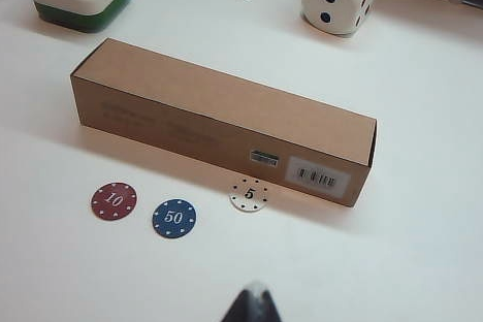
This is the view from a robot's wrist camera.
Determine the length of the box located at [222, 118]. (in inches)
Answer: 11.4 in
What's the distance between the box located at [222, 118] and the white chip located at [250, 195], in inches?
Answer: 3.3 in
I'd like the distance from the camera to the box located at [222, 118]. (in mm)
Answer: 437 mm
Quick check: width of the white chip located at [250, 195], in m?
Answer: 0.036 m
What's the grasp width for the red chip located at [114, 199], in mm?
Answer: 39 mm
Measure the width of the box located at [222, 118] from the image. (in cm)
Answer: 8.9 cm
